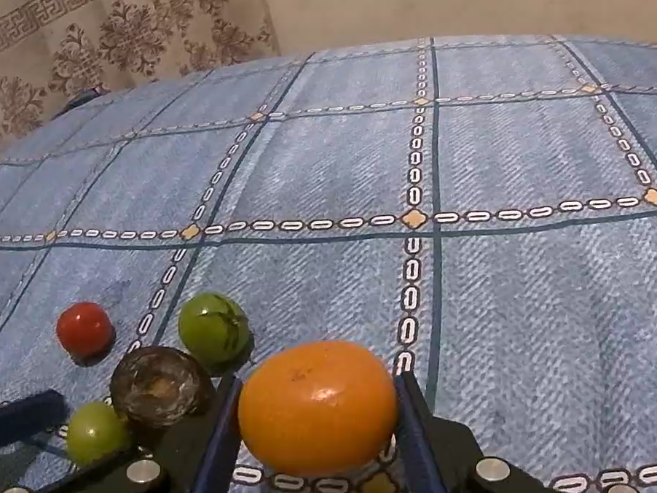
What's the grasp width for the green fruit near (214, 327)? [centimetres] Answer in a sentence.
Answer: My estimate is 3.0 cm.
Tell me the distance from the viewpoint to the green fruit near (214, 327). [centimetres] Answer in a sentence.
Answer: It's about 17.1 cm away.
Of the red fruit near (85, 330) and the big orange fruit near (315, 409), which one is farther from the camera? Answer in a sentence.
Answer: The red fruit is deeper.
